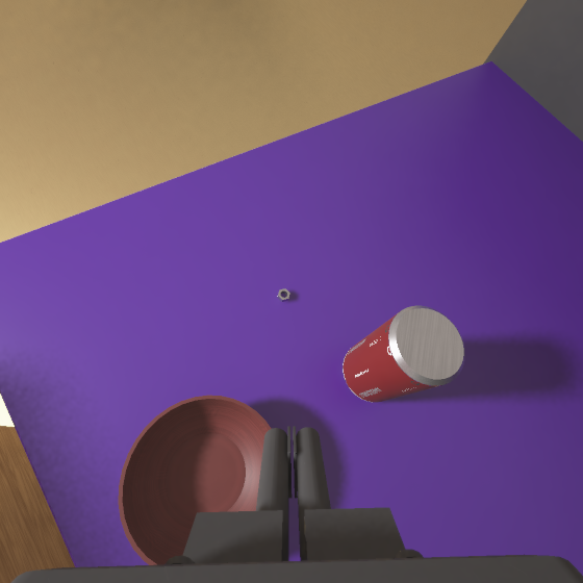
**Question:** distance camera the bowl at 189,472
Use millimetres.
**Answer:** That's 305 mm.

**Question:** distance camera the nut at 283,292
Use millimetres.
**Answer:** That's 396 mm.

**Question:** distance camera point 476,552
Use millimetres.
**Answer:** That's 326 mm.

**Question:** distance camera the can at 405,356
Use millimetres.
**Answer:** That's 261 mm.

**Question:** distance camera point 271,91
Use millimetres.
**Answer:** That's 1580 mm.

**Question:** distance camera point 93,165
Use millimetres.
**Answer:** That's 1238 mm.

